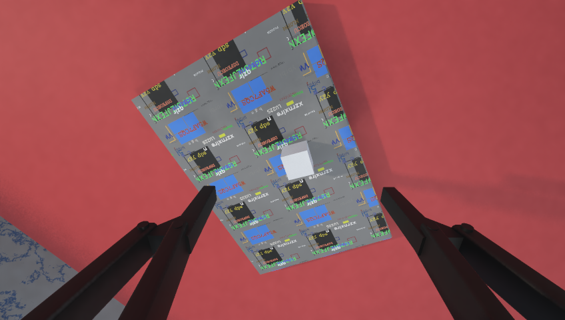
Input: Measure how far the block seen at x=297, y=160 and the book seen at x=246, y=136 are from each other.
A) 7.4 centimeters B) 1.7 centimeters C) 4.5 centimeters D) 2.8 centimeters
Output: C
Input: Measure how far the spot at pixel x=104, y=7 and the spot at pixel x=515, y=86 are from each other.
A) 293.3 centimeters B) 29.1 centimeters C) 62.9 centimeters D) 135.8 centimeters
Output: B
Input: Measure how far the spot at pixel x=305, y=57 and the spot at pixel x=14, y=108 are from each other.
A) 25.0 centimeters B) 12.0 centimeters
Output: A
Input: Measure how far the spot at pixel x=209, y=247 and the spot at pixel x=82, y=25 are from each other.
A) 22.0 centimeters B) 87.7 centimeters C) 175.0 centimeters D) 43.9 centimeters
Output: A
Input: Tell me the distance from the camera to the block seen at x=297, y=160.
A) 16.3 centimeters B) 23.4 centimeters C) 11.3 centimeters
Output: A
